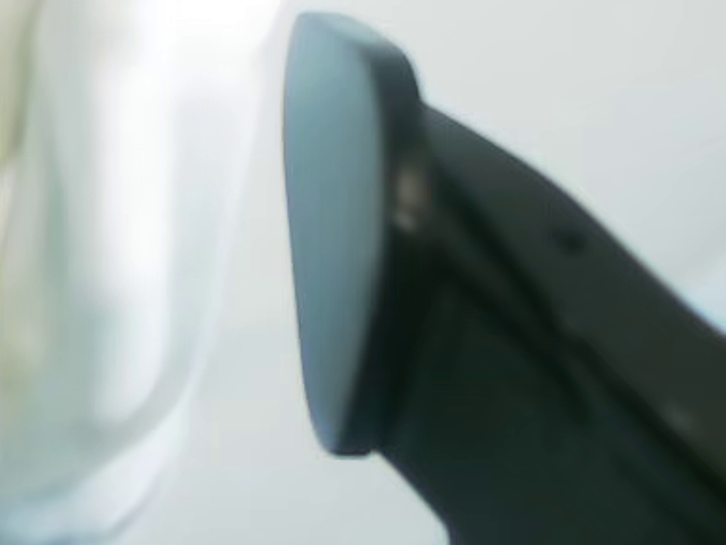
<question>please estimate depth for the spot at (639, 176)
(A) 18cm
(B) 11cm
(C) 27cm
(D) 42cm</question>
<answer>D</answer>
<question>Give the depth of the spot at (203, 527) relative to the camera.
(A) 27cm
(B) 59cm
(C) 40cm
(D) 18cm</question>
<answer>C</answer>
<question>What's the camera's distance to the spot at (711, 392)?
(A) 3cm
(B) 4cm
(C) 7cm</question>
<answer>C</answer>
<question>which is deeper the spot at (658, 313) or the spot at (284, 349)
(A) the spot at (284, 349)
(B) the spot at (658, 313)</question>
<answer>A</answer>
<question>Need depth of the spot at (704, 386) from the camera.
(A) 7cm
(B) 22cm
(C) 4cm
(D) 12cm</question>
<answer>A</answer>
